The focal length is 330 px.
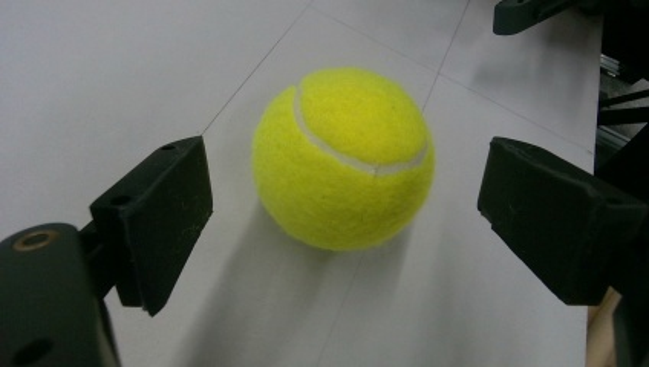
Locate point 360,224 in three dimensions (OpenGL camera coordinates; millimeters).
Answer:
(11, -12, -103)

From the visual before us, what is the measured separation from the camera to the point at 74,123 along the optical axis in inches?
5.72

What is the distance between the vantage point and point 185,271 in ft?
0.426

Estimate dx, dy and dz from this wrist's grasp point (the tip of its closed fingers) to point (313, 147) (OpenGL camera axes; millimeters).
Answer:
(-8, 6, 11)

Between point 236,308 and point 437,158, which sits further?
point 437,158

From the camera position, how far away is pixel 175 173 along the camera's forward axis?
3.07 inches

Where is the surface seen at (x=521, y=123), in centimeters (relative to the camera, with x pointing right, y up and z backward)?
(12.2, 3.8, -20.4)

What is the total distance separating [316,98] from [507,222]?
0.065 m

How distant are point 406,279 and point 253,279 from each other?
0.066m

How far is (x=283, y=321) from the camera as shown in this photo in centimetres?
12.9

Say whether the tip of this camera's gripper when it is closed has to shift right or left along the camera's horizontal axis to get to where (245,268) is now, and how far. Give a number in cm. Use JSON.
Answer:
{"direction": "left", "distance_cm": 3.7}

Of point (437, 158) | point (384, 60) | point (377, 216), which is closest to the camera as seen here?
point (377, 216)

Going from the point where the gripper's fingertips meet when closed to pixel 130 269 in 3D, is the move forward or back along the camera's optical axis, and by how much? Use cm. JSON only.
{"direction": "back", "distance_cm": 4.3}

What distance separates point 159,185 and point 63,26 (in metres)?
0.155

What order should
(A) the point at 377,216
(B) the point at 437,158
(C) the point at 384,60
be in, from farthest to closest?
1. (C) the point at 384,60
2. (B) the point at 437,158
3. (A) the point at 377,216

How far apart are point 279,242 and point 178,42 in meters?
0.121

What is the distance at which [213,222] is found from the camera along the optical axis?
0.140 metres

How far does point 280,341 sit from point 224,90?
0.395 feet

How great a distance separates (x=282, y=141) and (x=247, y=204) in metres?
0.054

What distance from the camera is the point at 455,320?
143 mm

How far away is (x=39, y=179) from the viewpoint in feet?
0.435

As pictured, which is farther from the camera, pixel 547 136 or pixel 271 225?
pixel 547 136

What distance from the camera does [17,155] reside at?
13.5cm

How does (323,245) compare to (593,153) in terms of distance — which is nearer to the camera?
(323,245)

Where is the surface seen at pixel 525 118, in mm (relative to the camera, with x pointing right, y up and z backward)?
(126, 41, -207)

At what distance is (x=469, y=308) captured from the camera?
147 millimetres

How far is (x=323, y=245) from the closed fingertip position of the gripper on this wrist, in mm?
27
